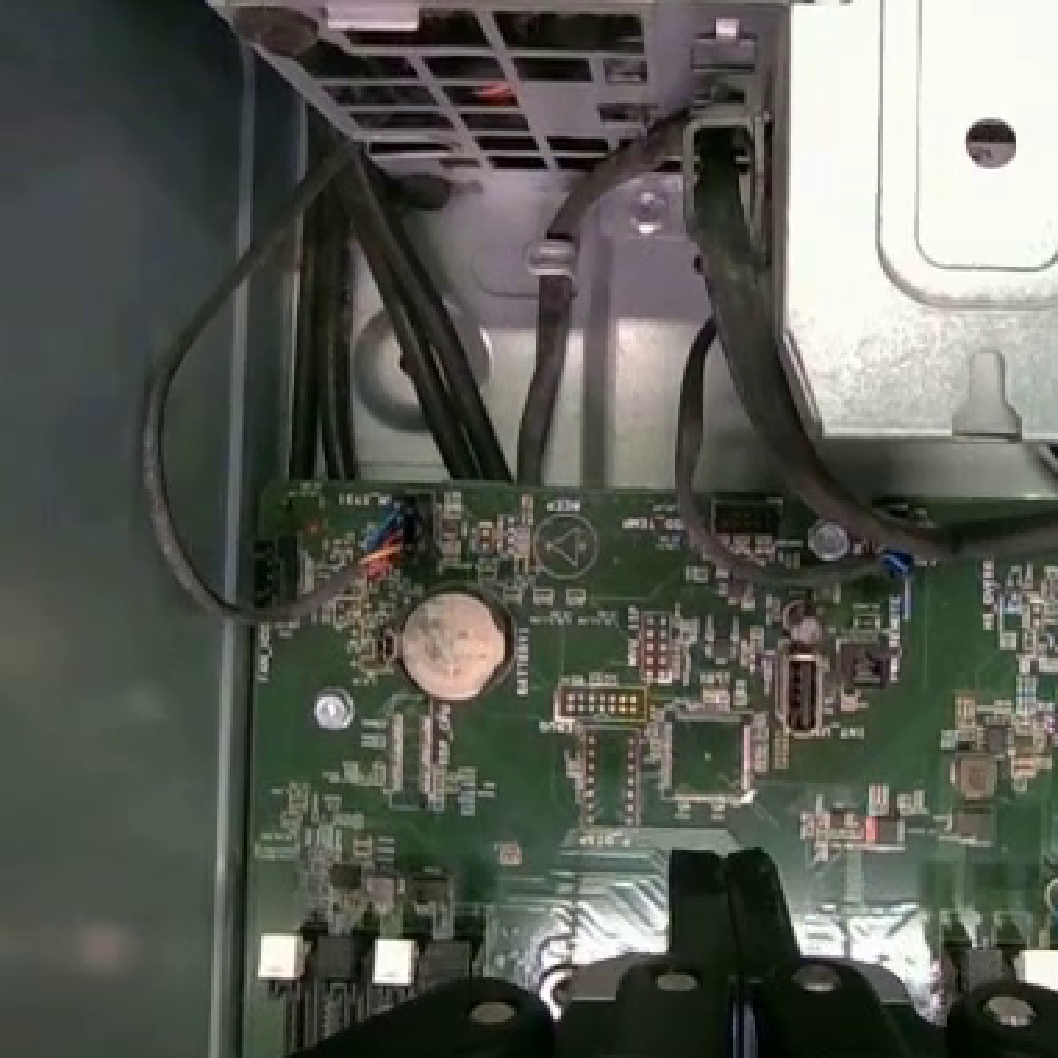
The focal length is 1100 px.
Quick check: width of the coin battery?
A) 0.042 m
B) 0.020 m
-> B)
If I'm looking through this camera, how far away is the green board?
A) 0.301 m
B) 0.209 m
-> B)
